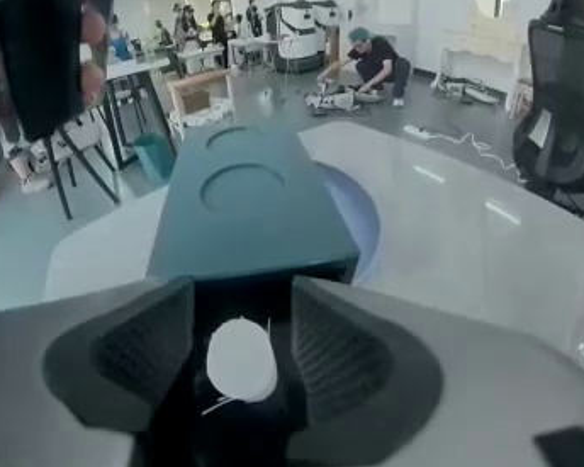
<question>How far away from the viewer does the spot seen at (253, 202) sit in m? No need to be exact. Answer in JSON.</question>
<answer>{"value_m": 0.2}</answer>
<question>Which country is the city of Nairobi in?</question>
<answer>Kenya.</answer>
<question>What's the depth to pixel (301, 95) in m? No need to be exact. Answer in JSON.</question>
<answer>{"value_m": 2.9}</answer>
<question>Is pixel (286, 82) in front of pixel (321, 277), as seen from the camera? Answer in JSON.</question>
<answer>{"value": false}</answer>
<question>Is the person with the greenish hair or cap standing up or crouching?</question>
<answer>Crouching down.</answer>
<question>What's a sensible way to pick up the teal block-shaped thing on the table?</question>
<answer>Grip it evenly by its sides.</answer>
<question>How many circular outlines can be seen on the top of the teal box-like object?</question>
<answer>There are two circular outlines on it.</answer>
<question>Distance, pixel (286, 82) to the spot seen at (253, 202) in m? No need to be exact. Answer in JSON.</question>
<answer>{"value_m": 3.8}</answer>
